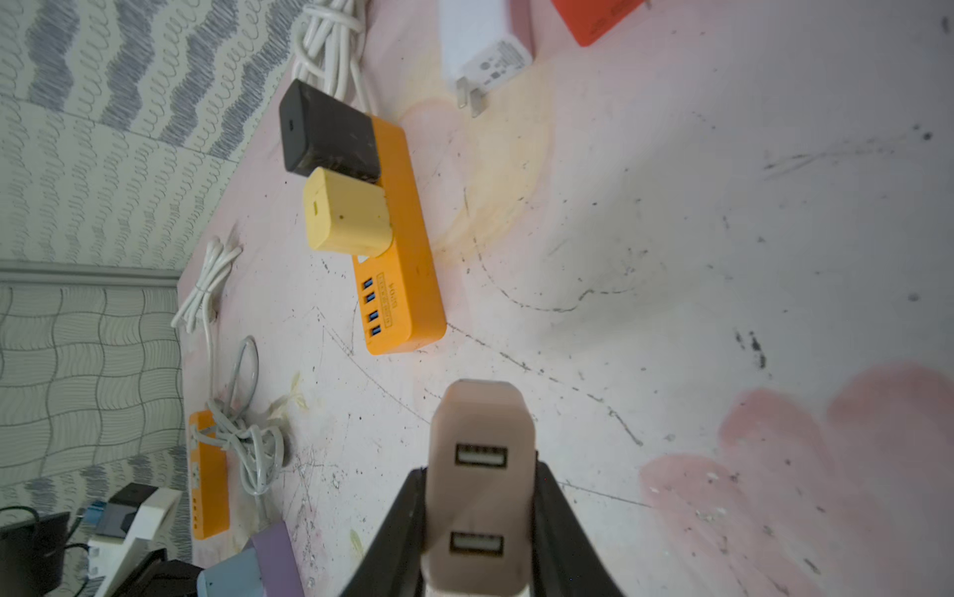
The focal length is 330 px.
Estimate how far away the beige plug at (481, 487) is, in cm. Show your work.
True span ≈ 2.6 cm
Edge pixels: (425, 484), (533, 490)
Apparent span = √((533 - 425)² + (490 - 484)²) = 108 px
Depth = focal length × true span / apparent span = 330 × 2.6 / 108 = 7.9 cm
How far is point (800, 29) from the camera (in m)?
0.122
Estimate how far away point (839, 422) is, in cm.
11.2
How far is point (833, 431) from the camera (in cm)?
11.3
